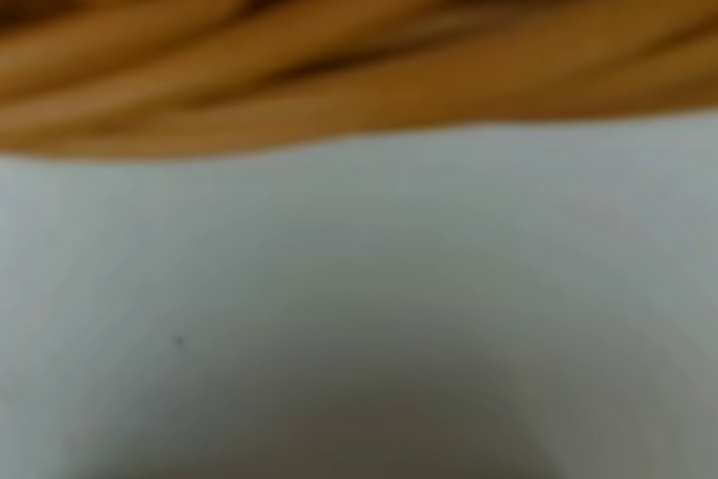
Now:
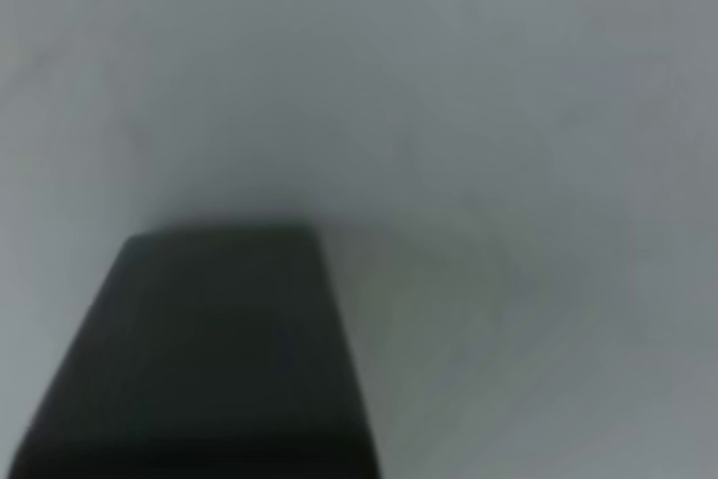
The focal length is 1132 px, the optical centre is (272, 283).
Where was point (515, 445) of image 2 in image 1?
out of view
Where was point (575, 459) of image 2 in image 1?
out of view
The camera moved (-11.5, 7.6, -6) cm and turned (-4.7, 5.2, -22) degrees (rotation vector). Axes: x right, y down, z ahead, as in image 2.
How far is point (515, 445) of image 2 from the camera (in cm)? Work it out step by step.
Same point in image 1: out of view, so can't triangulate
Depth ≈ 20.9 cm
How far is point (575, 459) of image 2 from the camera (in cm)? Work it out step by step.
Same point in image 1: out of view, so can't triangulate
Depth ≈ 21.0 cm
